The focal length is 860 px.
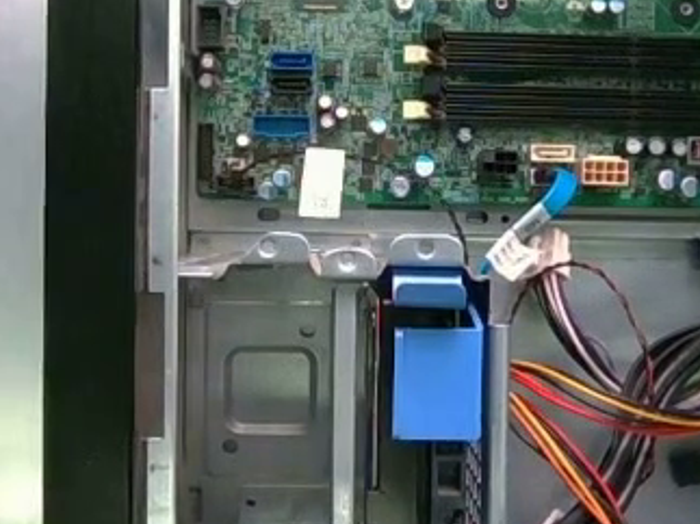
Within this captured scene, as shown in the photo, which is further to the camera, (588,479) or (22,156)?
(22,156)

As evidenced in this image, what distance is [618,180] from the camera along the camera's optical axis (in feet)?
1.083

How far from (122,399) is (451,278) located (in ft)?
0.252

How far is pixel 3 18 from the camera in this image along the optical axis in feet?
1.156

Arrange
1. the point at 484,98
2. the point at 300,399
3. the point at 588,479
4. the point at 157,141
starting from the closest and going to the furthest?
1. the point at 157,141
2. the point at 588,479
3. the point at 484,98
4. the point at 300,399

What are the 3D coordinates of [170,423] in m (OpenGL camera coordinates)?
(-0.039, -0.035, -0.190)

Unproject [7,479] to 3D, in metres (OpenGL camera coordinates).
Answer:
(-0.141, -0.090, -0.360)

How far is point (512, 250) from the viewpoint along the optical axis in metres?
0.287

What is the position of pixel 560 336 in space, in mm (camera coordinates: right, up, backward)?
(80, -28, -324)

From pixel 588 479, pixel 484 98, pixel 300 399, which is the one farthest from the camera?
pixel 300 399

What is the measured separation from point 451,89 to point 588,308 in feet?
0.347

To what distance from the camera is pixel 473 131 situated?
1.093 ft

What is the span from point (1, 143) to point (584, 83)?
0.238 metres

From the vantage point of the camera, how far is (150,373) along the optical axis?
0.187 m

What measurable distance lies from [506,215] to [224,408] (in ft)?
0.456

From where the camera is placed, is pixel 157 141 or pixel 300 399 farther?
pixel 300 399

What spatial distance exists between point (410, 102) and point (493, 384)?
0.458ft

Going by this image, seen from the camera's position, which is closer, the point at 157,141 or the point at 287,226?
the point at 157,141

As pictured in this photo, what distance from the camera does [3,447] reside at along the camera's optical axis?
360 mm

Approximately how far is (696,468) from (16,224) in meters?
0.301

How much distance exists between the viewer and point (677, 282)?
1.150 ft

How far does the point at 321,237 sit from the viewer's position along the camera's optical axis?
1.091 feet

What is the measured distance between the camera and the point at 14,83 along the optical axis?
35.3 centimetres
